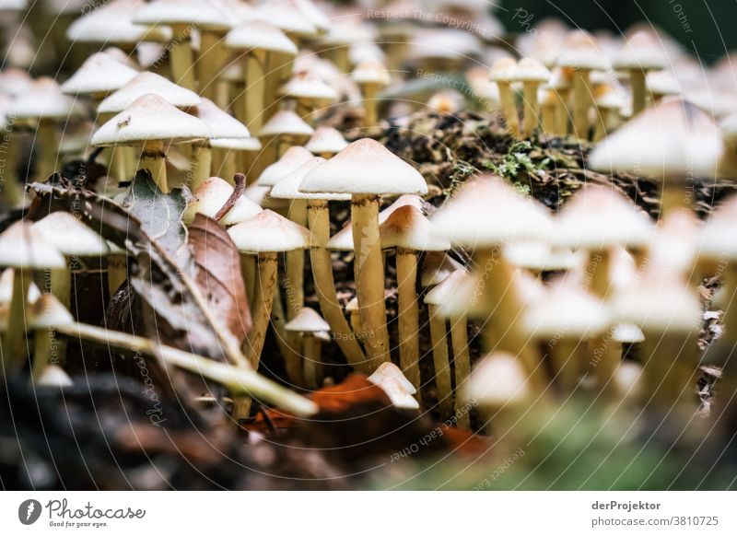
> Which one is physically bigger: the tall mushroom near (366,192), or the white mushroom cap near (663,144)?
the tall mushroom
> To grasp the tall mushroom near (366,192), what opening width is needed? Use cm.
~4 centimetres
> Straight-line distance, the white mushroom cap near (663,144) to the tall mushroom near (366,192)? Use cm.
~9 centimetres
